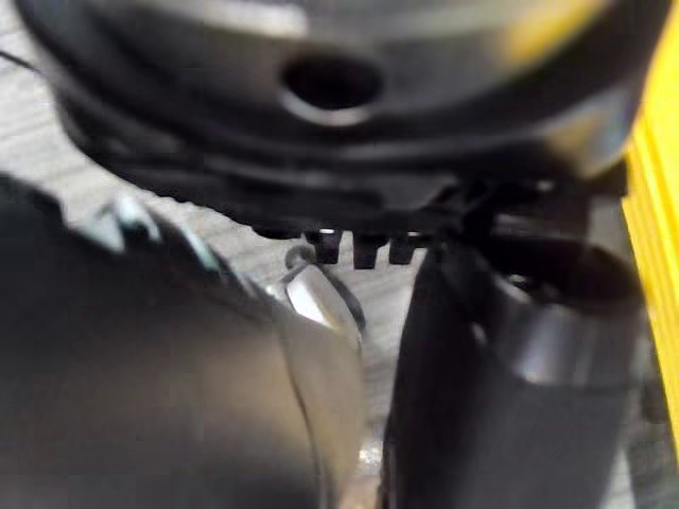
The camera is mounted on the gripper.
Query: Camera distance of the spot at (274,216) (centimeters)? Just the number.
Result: 6.6
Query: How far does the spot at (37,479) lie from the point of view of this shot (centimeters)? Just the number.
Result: 4.7
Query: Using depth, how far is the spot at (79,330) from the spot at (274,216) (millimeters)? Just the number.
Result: 44
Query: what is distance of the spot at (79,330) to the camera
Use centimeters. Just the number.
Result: 6.2
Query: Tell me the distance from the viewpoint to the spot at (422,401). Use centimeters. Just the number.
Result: 6.5
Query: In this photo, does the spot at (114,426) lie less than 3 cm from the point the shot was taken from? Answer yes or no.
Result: no
